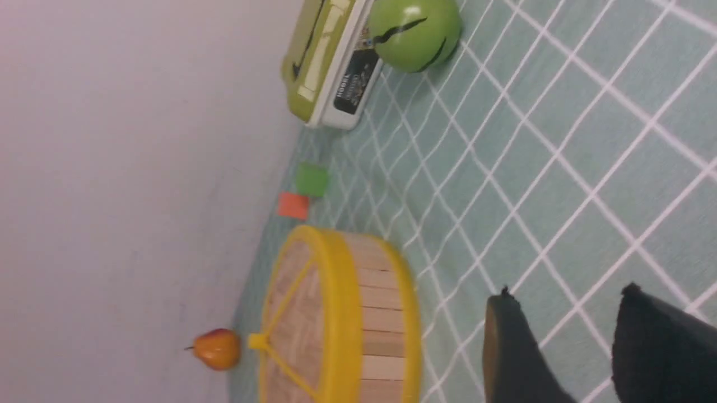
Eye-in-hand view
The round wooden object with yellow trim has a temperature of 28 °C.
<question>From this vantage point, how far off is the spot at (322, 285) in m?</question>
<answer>0.41 metres</answer>
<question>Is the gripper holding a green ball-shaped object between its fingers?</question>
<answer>No, it isn't.</answer>
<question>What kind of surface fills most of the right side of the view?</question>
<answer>A grey-green tiled surface with pale lines</answer>
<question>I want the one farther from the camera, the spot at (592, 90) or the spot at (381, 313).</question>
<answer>The spot at (381, 313)</answer>
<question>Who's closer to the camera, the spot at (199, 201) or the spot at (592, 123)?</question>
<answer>The spot at (592, 123)</answer>
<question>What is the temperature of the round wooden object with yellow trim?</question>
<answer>28 °C</answer>
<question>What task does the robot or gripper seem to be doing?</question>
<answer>The gripper seems to be moving over a tiled surface near some objects, perhaps to pick one up.</answer>
